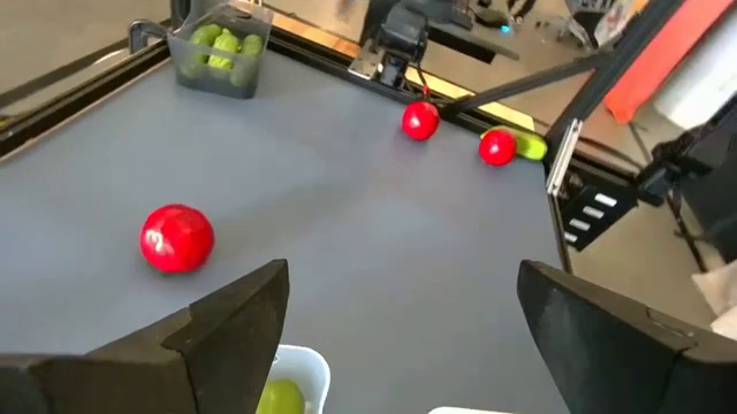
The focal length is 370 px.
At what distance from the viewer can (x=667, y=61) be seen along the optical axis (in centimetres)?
318.7

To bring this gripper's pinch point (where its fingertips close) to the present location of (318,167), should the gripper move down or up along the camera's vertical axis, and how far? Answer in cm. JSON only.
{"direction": "up", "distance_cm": 8.5}

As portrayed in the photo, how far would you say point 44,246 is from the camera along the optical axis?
0.37 m

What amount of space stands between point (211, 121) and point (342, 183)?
222 mm

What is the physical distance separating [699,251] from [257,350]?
321.1 centimetres

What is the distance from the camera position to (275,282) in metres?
0.09

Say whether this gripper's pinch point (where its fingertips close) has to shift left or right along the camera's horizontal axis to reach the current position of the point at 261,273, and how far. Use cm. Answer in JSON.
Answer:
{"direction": "left", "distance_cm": 3.8}

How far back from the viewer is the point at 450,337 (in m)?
0.44

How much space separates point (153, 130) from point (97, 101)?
0.306 ft

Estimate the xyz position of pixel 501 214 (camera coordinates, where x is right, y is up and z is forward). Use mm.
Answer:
(217, -7, 624)

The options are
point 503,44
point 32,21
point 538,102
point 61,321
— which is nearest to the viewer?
point 61,321

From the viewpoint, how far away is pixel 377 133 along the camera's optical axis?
0.67 meters

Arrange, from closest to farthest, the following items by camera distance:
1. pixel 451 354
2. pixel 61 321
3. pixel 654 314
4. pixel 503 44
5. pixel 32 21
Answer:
pixel 654 314 → pixel 61 321 → pixel 451 354 → pixel 503 44 → pixel 32 21

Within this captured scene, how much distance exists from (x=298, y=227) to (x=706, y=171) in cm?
78.9

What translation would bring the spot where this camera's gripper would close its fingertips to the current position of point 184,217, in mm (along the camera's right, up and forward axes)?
(-196, 12, 260)

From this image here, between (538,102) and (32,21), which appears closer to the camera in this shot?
(538,102)

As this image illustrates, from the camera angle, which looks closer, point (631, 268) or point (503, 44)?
point (503, 44)

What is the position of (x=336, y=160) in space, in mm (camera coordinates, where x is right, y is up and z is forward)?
(-55, 79, 589)

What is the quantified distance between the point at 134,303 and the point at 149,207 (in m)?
0.12

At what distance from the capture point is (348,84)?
75.5cm

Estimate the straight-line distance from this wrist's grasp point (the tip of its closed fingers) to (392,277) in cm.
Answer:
36.8

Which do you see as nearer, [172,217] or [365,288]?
[172,217]

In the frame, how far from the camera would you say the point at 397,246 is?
0.51 meters

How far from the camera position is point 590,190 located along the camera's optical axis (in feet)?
2.65

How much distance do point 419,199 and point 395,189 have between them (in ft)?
0.14

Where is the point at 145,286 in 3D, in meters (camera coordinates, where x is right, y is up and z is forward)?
(-0.229, -0.078, 0.375)

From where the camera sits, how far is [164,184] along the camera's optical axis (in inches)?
18.14
